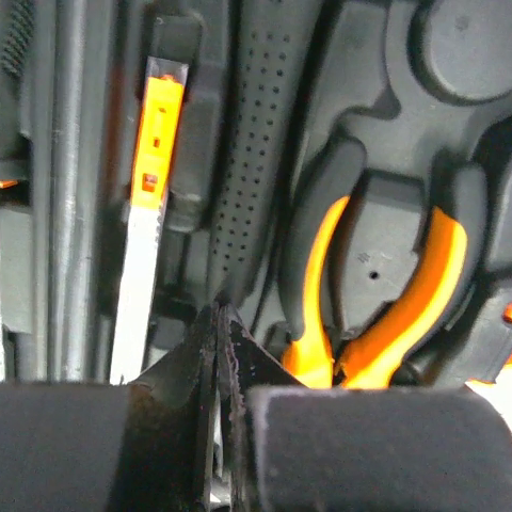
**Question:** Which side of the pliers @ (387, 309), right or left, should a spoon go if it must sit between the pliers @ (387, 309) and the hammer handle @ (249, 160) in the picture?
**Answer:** Left.

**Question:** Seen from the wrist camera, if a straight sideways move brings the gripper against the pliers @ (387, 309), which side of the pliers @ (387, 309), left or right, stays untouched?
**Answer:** Right.

